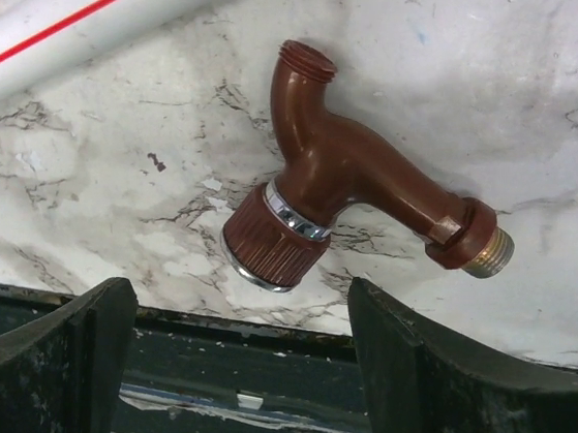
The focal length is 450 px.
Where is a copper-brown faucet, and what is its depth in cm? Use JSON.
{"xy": [345, 169], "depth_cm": 15.2}
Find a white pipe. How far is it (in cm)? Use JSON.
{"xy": [84, 17], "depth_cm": 14.0}
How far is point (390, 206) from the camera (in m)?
0.157
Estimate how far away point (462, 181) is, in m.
0.168
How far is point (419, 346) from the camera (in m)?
0.087
